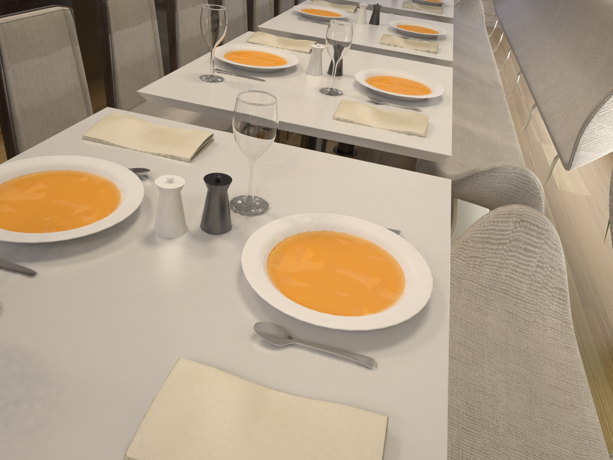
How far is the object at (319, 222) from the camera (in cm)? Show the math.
Edge pixels: (242, 251), (431, 293)
Real size ~ 32.8 cm
Apparent size = sqrt((431 - 242)**2 + (293 - 251)**2) = 194 px
Focal length ~ 530 px
Depth = focal length * real size / apparent size = 530 * 32.8 / 194 = 89.6 cm
